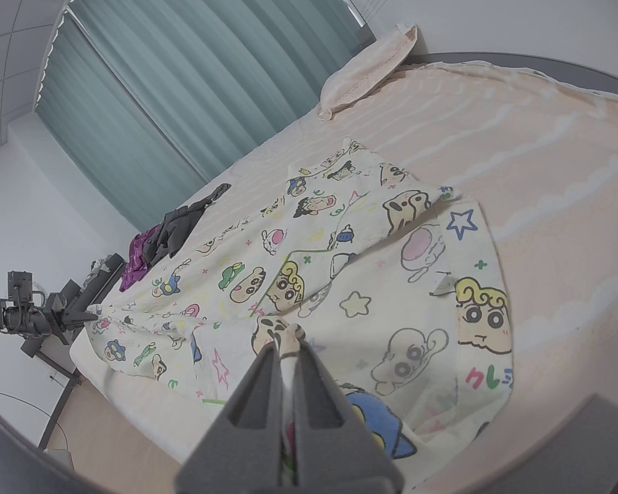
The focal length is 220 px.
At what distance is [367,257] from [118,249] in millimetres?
3208

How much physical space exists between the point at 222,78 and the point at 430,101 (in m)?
1.600

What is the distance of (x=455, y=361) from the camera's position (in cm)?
10.0

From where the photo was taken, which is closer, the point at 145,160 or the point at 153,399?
the point at 153,399

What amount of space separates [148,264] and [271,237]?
0.669m

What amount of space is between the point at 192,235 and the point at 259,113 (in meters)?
1.290

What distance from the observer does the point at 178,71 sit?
1.215m

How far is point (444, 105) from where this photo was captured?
29.4cm

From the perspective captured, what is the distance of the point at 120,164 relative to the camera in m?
1.779

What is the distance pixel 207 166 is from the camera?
178.0 centimetres

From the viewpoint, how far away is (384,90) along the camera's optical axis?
1.772 ft

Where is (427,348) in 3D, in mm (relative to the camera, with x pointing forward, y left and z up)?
(116, -69, -58)

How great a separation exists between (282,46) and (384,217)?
64.62 inches

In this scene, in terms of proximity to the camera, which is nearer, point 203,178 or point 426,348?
point 426,348

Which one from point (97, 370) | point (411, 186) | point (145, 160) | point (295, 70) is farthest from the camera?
point (145, 160)

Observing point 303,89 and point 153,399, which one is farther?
point 303,89

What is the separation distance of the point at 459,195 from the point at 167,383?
335mm

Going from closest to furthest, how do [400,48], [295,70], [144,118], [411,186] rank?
[411,186]
[400,48]
[295,70]
[144,118]

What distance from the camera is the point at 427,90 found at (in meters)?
0.367

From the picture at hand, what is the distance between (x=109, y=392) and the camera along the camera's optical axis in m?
0.265

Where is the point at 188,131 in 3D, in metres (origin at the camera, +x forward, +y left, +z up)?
(1.563, 1.011, 0.983)

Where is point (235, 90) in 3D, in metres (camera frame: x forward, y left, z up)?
(1.337, 0.518, 1.153)

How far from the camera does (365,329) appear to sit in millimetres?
151
